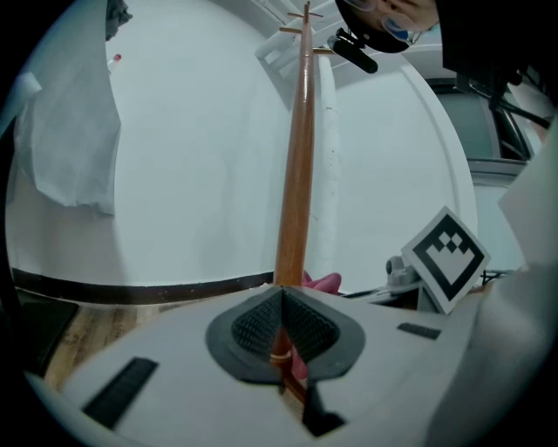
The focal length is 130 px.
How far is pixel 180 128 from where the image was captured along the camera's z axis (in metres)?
0.371

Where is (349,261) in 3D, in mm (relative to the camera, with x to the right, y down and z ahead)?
(302, 172, 547)

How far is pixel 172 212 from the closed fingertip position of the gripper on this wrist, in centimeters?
51.4

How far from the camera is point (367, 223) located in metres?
0.507

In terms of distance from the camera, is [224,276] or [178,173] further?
[224,276]

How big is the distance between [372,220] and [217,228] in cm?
67.1

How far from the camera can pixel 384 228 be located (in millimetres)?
463

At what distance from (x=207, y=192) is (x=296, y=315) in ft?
1.842

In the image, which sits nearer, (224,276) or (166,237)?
(166,237)

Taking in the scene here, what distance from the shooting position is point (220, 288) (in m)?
0.547

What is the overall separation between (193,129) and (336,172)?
0.634 m

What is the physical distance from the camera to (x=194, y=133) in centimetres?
41.7

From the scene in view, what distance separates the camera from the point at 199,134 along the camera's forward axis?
0.431 m

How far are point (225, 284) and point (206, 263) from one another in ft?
0.474

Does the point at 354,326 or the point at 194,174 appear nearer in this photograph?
the point at 354,326

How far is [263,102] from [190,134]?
1.778 ft

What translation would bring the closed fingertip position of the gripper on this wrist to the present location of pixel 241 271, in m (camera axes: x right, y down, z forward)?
(-0.221, 0.195, 0.537)

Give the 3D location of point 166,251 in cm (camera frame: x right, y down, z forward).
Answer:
(-43.1, 10.2, 39.0)

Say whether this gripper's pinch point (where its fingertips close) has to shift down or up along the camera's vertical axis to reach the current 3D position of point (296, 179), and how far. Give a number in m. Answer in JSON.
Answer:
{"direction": "up", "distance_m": 0.098}

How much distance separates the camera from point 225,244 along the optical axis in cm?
57.4

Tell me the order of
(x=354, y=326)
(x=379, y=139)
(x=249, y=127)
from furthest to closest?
1. (x=249, y=127)
2. (x=379, y=139)
3. (x=354, y=326)

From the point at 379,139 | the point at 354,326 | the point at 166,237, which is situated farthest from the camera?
the point at 379,139

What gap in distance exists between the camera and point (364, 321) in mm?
54

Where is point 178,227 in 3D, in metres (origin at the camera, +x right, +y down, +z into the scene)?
(-0.395, 0.014, 0.420)

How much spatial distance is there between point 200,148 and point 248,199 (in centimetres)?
32.3

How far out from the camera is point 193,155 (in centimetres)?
43.1

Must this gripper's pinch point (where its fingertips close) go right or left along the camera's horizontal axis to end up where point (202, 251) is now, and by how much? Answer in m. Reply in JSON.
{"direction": "left", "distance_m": 0.344}
